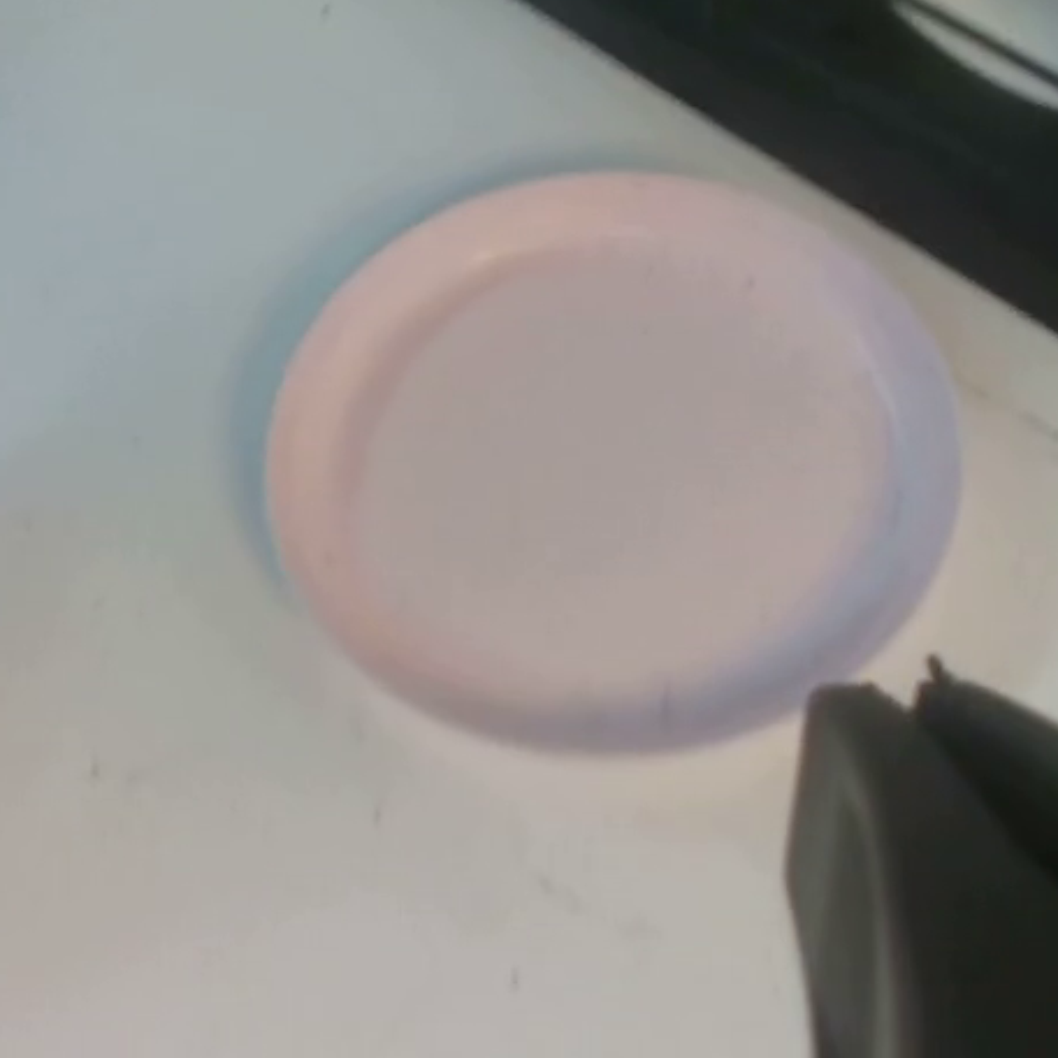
The pink plate located at (613,467) has a width of 189 mm.
The pink plate located at (613,467) lies at roughly 400 mm from the camera.
